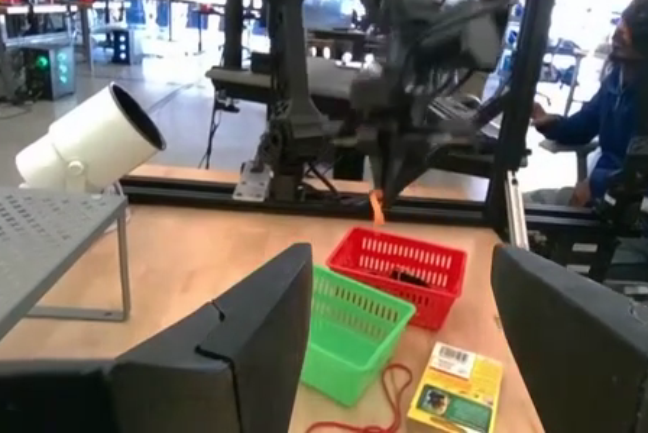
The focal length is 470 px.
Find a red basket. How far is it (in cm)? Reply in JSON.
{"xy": [375, 257], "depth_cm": 62.2}
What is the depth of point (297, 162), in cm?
76.1
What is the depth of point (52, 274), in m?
0.320
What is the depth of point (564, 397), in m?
0.076
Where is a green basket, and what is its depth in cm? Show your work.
Pixel: (362, 317)
Opposite edges: (322, 391), (365, 285)
Size in the image = √((365 - 322)² + (391 - 285)²) = 114 px
Physical size ≈ 11.4 cm
Distance = focal length × physical size / size in the image = 470 × 11.4 / 114 = 47.0 cm
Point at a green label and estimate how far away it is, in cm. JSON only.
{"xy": [446, 404], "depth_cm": 40.7}
